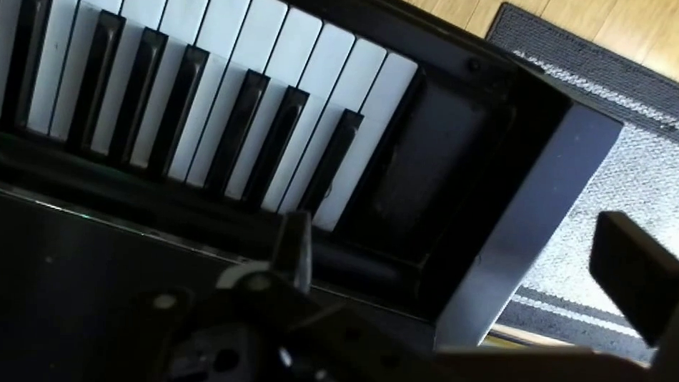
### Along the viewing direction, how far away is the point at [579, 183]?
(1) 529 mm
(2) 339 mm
(2) 339 mm

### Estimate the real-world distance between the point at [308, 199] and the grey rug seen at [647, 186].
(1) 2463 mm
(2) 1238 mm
(2) 1238 mm

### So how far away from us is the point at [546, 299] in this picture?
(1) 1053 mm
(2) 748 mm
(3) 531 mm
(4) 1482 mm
(4) 1482 mm

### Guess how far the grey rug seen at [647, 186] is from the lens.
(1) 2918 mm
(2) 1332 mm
(2) 1332 mm

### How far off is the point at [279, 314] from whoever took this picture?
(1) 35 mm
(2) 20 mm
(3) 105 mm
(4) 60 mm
(3) 105 mm

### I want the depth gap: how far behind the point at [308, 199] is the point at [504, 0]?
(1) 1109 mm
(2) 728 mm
(2) 728 mm

